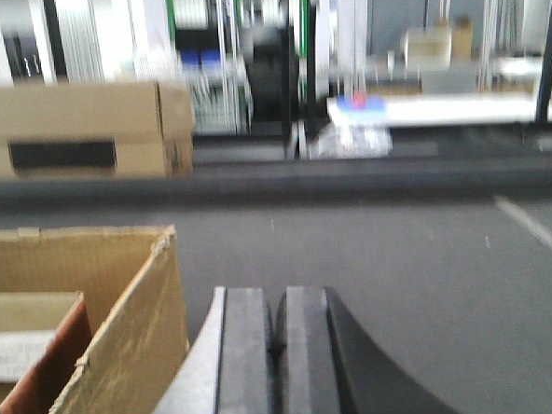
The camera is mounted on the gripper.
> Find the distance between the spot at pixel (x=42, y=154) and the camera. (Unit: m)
approx. 0.984 m
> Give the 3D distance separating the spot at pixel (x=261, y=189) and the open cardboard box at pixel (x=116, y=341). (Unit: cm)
approx. 70.2 cm
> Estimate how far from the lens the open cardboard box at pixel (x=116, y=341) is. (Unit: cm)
approx. 32.2 cm
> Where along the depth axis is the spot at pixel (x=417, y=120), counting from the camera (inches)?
approx. 77.0 in
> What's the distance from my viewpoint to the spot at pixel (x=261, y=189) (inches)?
approx. 39.6 in
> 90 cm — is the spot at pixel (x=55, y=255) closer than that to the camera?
yes
